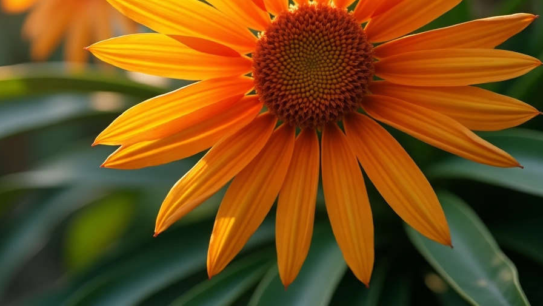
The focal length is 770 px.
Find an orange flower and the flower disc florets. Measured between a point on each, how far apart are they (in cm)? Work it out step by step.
Orange flower: at (311, 59), depth ≈ 18.1 cm
Flower disc florets: at (313, 65), depth ≈ 18.2 cm
Gap across the image ≈ 0.1 cm
Depth gap = 18.2 − 18.1 = 0.1 cm
Straight-line distance = √(gap across the image² + depth gap²) = √(0.1² + 0.1²) = 0.1 cm
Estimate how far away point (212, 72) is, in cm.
17.5
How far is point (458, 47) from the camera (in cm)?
16.8
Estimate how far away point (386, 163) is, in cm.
16.9
